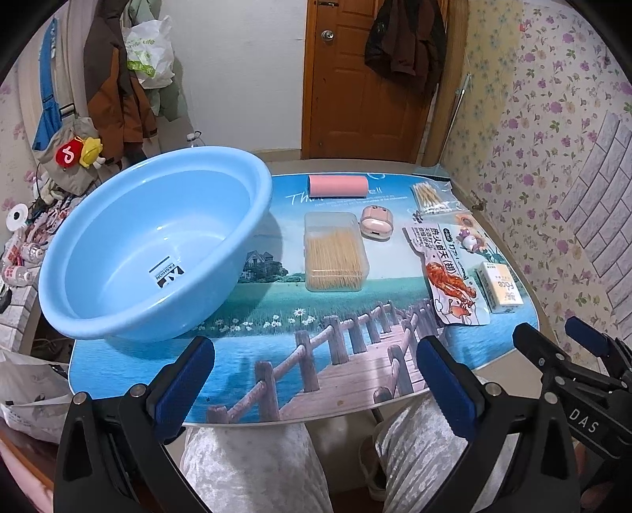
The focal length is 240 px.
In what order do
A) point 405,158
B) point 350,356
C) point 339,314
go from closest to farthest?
1. point 350,356
2. point 339,314
3. point 405,158

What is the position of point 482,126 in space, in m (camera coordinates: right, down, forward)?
(0.979, -0.824, 0.992)

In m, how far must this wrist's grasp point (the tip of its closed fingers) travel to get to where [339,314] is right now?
0.093

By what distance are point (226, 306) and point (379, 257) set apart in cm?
17.3

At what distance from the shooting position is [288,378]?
0.585ft

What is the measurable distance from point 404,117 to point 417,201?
1.466 m

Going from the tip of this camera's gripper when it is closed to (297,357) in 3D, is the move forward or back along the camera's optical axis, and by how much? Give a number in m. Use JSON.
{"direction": "forward", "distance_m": 0.060}

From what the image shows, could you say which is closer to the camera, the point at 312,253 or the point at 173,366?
the point at 173,366

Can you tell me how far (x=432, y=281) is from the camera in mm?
241

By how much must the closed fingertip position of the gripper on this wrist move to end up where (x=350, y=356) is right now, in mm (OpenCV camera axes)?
(29, 40, 62)

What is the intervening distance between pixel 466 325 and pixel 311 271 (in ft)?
0.568

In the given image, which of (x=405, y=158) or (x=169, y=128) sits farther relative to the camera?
(x=405, y=158)

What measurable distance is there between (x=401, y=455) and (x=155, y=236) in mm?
399

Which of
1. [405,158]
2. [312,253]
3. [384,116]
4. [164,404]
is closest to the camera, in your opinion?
[164,404]

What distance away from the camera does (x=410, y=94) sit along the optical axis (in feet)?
4.064

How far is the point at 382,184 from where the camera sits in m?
0.388

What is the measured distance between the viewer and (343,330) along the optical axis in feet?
0.685

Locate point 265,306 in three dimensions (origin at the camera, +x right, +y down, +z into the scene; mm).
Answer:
(-46, 36, 222)

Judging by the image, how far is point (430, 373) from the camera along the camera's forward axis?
0.290ft

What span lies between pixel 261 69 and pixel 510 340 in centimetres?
159.2

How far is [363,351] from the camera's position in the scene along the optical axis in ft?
0.643

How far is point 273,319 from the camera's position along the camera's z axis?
0.213m

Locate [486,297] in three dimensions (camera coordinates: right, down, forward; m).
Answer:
(0.205, 0.036, 0.238)

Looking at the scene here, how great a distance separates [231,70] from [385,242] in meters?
1.450

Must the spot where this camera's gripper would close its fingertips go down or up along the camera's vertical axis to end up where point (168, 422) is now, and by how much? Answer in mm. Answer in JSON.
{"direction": "down", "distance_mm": 17}

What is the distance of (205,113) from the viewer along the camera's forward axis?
1189mm

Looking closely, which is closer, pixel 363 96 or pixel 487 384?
pixel 487 384
